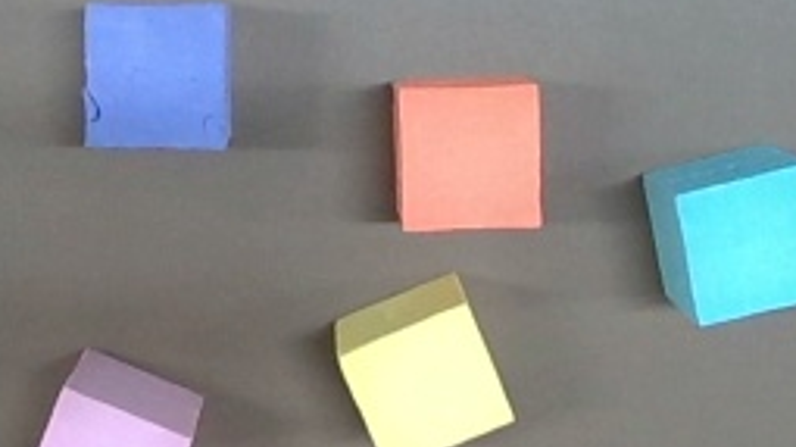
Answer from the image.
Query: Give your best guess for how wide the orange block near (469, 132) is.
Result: 2.4 inches
